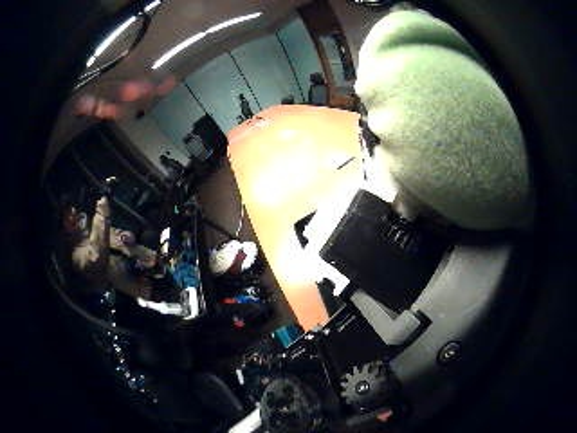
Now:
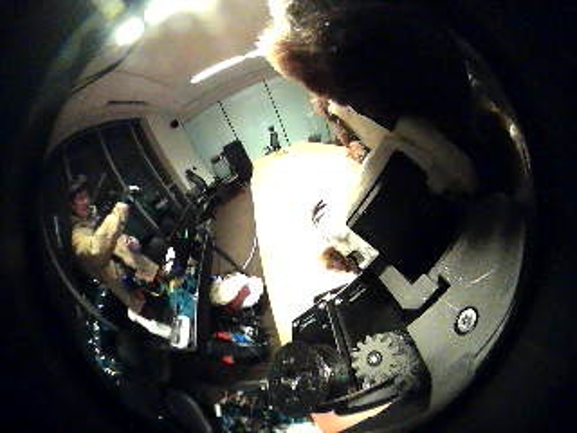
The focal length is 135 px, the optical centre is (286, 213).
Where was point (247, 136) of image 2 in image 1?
[217, 108]
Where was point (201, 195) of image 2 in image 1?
[180, 178]
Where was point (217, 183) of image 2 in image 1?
[193, 162]
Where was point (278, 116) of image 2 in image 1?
[247, 83]
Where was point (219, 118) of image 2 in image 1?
[185, 97]
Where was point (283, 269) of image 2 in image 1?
[271, 221]
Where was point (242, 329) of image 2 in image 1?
[245, 290]
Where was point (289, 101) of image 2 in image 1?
[257, 66]
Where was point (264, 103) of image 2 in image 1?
[230, 73]
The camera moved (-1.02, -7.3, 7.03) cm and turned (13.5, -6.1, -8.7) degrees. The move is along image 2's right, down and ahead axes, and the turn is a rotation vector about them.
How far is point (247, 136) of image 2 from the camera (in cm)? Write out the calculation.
Match in image 1: (217, 108)
Lens distortion: too large to triangulate
Depth ≈ 430.8 cm
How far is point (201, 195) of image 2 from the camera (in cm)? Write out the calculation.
Match in image 1: (180, 178)
Lens distortion: too large to triangulate
Depth ≈ 326.9 cm
